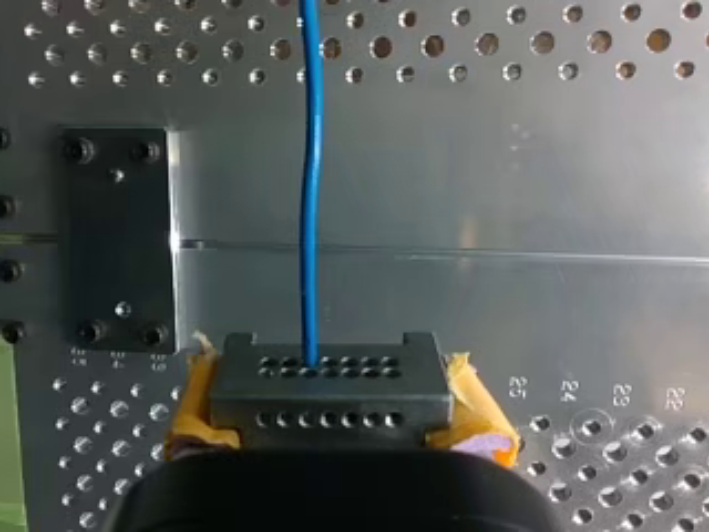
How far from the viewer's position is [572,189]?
0.264 m

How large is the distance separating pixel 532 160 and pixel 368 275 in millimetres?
79

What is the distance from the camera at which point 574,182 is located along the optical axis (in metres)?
0.263

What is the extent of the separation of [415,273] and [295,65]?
0.097 meters

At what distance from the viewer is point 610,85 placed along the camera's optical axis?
0.255m

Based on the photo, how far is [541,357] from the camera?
277 mm

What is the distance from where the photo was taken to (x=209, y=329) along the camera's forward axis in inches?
11.65

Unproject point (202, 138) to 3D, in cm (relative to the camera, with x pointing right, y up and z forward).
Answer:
(-6.4, 5.4, 28.1)

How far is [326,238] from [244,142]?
0.053 meters

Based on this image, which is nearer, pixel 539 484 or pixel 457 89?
pixel 457 89

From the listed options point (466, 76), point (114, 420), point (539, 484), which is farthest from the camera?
point (114, 420)

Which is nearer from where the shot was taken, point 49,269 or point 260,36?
point 260,36

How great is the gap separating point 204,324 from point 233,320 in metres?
0.014

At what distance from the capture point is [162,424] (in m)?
0.307

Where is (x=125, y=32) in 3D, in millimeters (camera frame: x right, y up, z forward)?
(-96, 97, 277)

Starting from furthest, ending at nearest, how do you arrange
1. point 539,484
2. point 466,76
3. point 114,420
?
point 114,420, point 539,484, point 466,76

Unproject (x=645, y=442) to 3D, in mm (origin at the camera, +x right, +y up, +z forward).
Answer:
(118, -72, 277)

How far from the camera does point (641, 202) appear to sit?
0.261m

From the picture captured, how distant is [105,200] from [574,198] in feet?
0.641

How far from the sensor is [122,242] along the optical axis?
0.951ft

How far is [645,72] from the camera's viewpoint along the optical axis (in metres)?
0.253

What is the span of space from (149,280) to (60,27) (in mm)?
113

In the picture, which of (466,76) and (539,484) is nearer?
(466,76)
